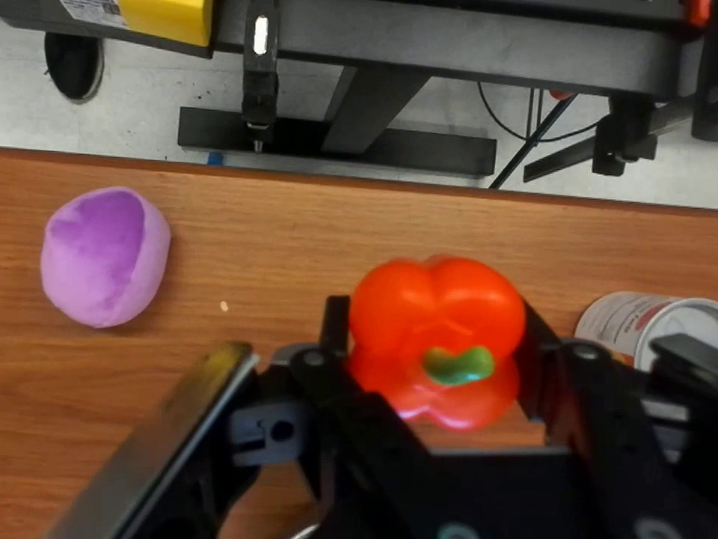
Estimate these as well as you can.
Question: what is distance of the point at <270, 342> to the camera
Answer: 12.1 in

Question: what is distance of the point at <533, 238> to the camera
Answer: 12.7 in

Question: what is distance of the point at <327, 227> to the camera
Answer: 12.1 in

